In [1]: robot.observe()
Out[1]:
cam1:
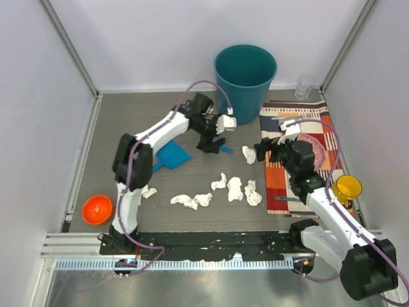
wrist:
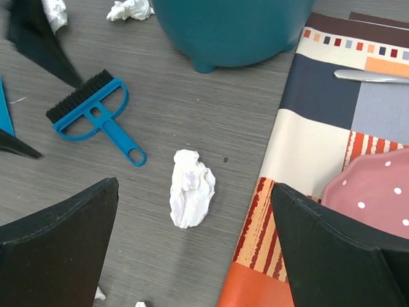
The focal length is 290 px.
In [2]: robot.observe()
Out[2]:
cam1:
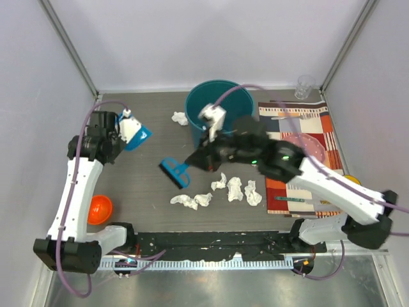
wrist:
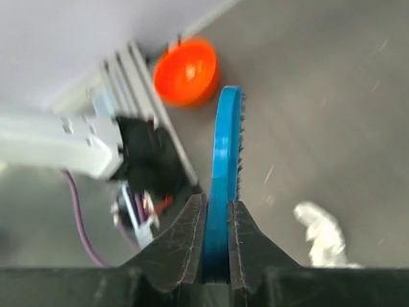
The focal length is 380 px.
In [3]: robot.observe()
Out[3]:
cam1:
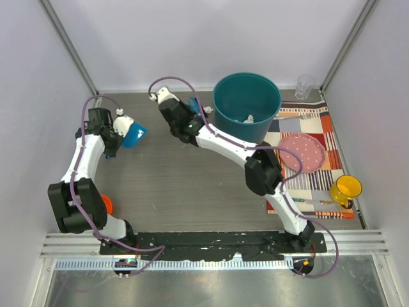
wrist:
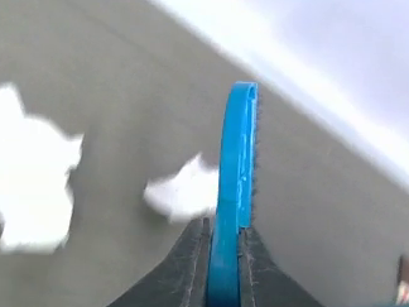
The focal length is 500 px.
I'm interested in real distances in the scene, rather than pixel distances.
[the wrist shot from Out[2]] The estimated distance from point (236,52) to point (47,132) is 13.5 inches.
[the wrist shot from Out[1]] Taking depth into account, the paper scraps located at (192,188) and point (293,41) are 9.5 inches apart.
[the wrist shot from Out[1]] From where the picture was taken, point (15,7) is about 8.2 inches away.
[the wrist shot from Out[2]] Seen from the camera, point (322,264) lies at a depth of 17.2 inches.
